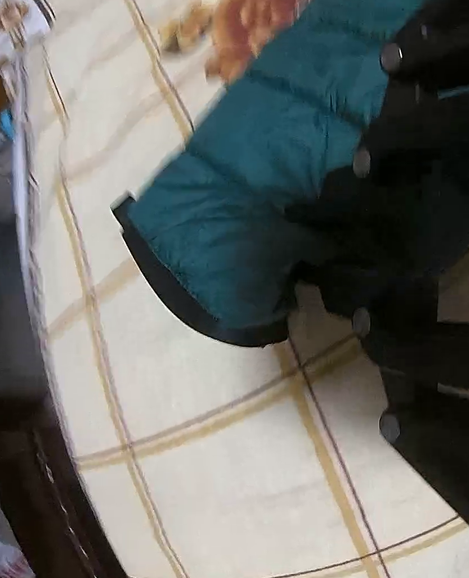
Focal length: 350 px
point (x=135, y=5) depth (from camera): 8.7 inches
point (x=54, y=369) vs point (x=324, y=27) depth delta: 3.5 inches
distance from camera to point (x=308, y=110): 4.4 inches
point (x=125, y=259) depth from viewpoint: 7.3 inches
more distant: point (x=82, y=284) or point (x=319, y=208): Point (x=82, y=284)
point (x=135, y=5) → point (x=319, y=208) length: 11.2 inches
